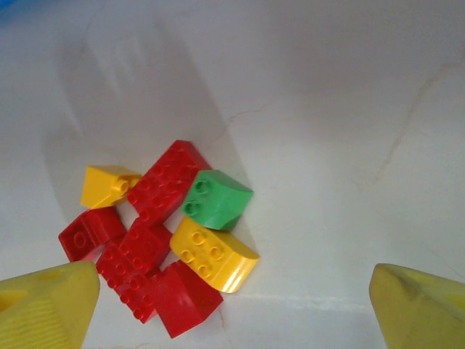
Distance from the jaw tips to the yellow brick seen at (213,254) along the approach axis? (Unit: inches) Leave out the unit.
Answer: 3.0
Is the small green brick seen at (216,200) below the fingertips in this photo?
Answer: no
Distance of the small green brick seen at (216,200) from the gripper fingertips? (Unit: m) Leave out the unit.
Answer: 0.091
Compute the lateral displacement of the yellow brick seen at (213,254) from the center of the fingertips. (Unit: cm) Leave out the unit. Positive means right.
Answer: -1.4
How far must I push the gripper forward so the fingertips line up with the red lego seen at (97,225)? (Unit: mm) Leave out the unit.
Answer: 117
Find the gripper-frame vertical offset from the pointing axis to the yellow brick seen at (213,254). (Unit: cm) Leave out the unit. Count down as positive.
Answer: 6.1
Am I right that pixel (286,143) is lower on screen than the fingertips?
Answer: no
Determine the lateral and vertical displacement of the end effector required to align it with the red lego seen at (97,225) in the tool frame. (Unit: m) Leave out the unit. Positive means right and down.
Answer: -0.111, 0.069
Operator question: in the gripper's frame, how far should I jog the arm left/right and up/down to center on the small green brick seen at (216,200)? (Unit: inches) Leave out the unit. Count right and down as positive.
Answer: -0.4, 1.0
